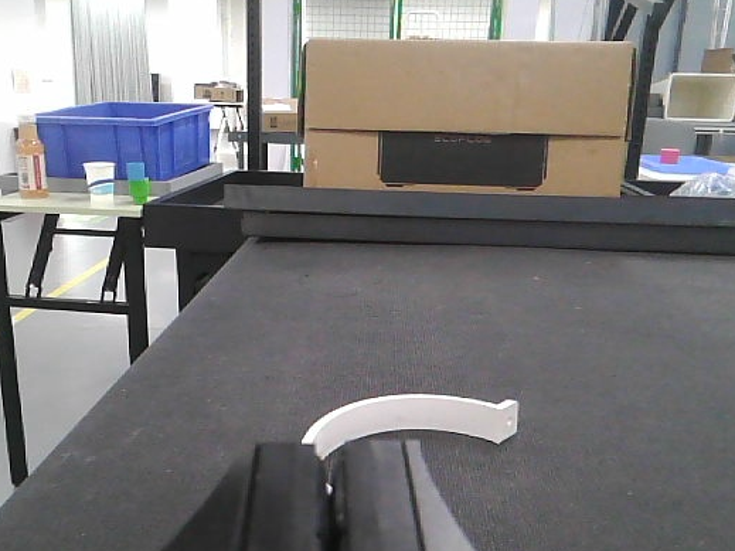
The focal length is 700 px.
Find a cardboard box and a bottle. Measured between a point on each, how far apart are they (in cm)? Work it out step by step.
Cardboard box: pixel (404, 115), depth: about 104.9 cm
Bottle: pixel (29, 149), depth: about 168.9 cm
Offset across the image: about 82.2 cm
Depth offset = 168.9 - 104.9 = 64.0 cm
Total distance = sqrt(offset across the image^2 + depth offset^2) = sqrt(82.2^2 + 64.0^2) = 104.2 cm
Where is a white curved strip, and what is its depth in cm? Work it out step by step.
Pixel: (492, 422)
Opposite edges: (308, 431), (517, 412)
Size in pixels = sqrt((517 - 308)^2 + (431 - 412)^2) = 210 px
Actual size: about 14.7 cm
Distance from the camera = focal length * actual size / size in pixels = 700 * 14.7 / 210 = 49.0 cm
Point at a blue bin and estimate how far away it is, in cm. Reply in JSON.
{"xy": [164, 136], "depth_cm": 183.3}
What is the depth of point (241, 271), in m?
0.923
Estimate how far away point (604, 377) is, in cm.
58.9
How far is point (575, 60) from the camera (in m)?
1.005
